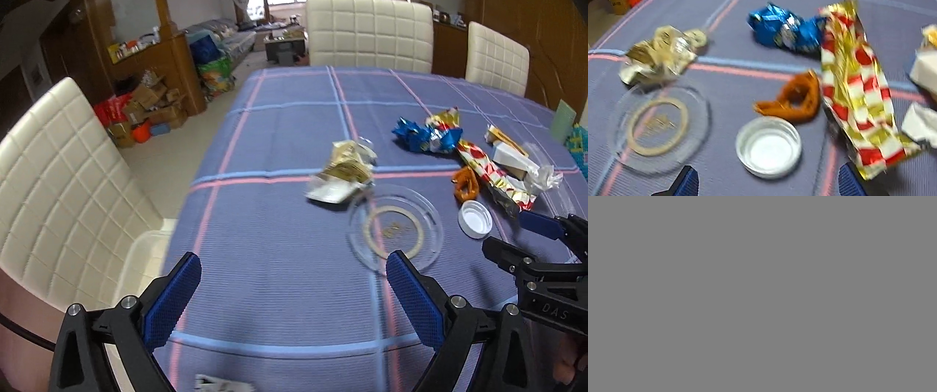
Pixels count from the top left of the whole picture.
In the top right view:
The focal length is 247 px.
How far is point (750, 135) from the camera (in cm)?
16.4
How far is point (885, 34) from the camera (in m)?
0.24
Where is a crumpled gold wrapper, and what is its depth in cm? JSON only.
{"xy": [660, 60], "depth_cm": 20.3}
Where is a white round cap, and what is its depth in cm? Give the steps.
Pixel: (768, 148)
Endpoints: (742, 165), (796, 129)
Apparent size = √((796 − 742)² + (165 − 129)²) = 65 px
True size ≈ 4.2 cm
Distance from the camera = focal length × true size ÷ apparent size = 247 × 4.2 ÷ 65 = 16.0 cm
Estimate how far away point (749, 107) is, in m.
0.19
